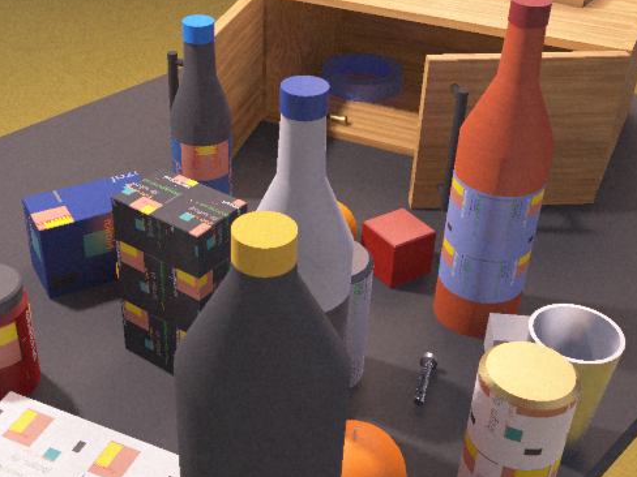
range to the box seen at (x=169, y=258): 70 centimeters.
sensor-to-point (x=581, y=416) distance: 69 centimeters.
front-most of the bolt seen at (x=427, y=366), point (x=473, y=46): The bolt seen at (x=427, y=366).
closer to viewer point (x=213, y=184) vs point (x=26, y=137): Point (x=213, y=184).
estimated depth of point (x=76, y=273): 85 centimeters.
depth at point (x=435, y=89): 93 centimeters.
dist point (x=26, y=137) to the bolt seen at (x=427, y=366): 61 centimeters.
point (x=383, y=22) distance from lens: 131 centimeters.
